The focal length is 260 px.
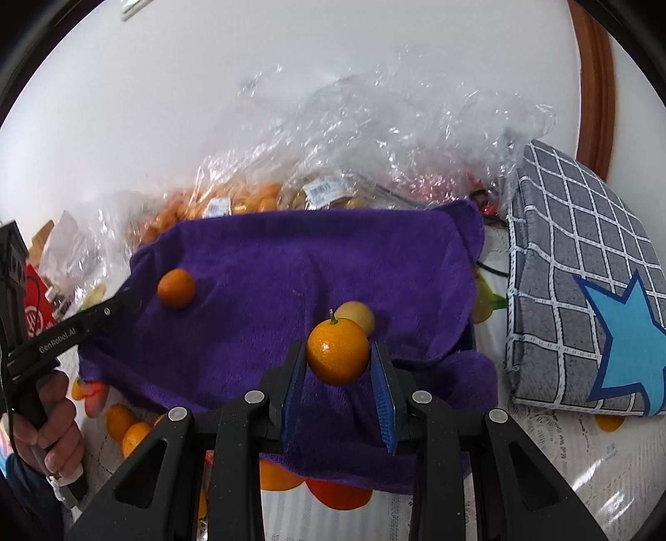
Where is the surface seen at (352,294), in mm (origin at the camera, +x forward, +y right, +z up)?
(202, 11, -9)

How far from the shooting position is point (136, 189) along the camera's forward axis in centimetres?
41.8

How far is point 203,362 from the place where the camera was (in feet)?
0.565

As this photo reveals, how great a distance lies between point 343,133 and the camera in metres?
0.279

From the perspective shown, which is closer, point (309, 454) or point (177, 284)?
point (309, 454)

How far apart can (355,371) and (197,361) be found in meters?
0.136

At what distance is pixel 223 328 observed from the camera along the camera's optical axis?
194mm

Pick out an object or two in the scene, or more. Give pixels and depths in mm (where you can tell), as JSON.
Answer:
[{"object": "pale yellow fruit", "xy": [356, 316]}, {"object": "grey checked cushion", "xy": [583, 258]}, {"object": "small stemmed orange", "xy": [338, 352], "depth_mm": 108}]

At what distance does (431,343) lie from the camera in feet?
0.479

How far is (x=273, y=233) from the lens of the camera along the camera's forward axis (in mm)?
263

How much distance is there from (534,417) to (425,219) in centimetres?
18.1

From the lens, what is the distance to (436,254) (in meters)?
0.200

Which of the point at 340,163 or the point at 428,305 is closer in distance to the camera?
the point at 428,305

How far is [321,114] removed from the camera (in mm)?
292

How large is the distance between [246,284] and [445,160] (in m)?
0.233

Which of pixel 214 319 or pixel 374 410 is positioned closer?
pixel 374 410

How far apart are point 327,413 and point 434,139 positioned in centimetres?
26.0

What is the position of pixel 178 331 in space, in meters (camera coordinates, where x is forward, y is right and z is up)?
(0.197, -0.144, -0.044)
